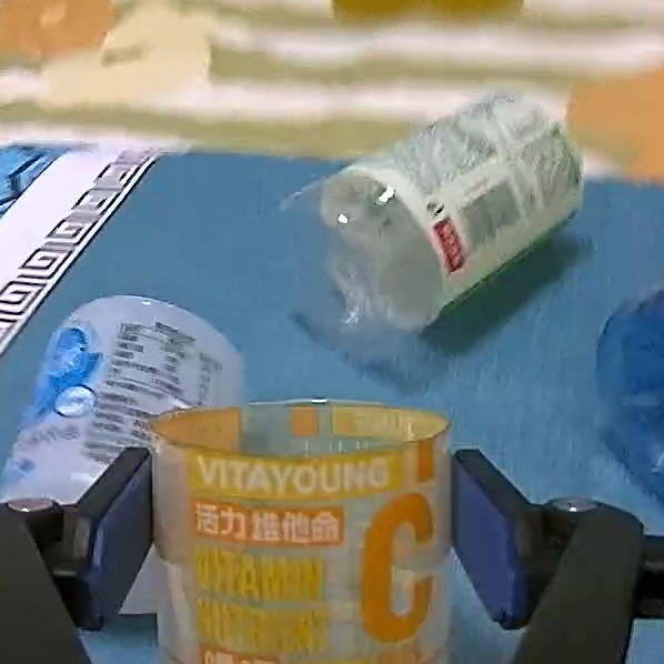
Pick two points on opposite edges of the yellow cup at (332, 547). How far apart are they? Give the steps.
True size ≈ 4.5 cm
Opposite edges: (157, 547), (449, 547)
Apparent size = 449 - 157 = 292 px
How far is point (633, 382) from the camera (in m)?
0.218
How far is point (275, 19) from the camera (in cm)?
104.2
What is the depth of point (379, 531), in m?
0.113
